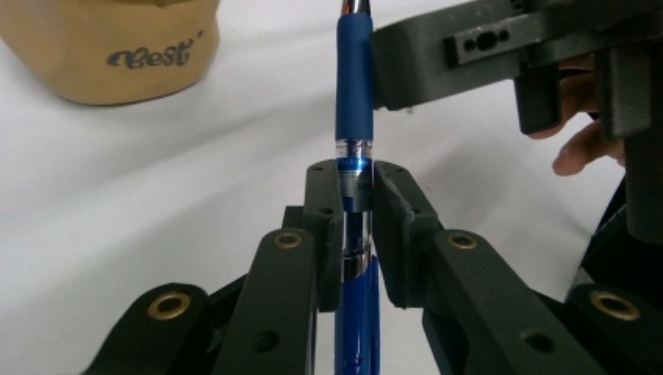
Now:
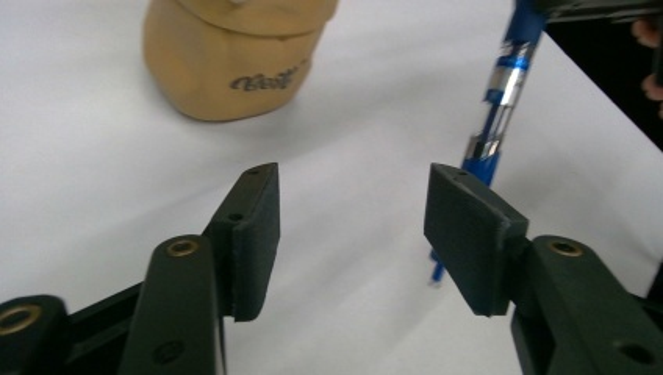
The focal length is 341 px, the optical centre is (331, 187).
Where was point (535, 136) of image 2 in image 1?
[475, 113]
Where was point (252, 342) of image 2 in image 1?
hidden
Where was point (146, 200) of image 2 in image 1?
[9, 200]
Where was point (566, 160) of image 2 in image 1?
[506, 136]
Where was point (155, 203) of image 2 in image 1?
[23, 203]
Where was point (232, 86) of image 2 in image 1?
[110, 63]
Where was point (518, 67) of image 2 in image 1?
moved
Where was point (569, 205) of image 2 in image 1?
[508, 182]
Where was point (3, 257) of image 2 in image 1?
out of view
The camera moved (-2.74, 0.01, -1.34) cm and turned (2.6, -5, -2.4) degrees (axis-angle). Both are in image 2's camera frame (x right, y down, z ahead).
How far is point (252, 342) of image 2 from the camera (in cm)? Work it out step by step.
In image 1: hidden, so can't triangulate
Depth: about 14.1 cm
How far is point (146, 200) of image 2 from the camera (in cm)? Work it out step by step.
In image 1: (9, 200)
Lens distortion: small
Corrected for the turn = (9, 200) rotated by (-2.6, 5, 2.4) degrees = (60, 202)
Disparity in x = 60 - 146 = -86 px
Pixels from centre = 60 - 331 = -271 px
Depth = (focal length * move right - pixels from centre * move ahead) / disparity = (341 * (-2.74) - (-271) * (-1.34)) / (-86) = (-934.34 - 363.14) / (-86) = -1297.48 / (-86) = 15.1 cm
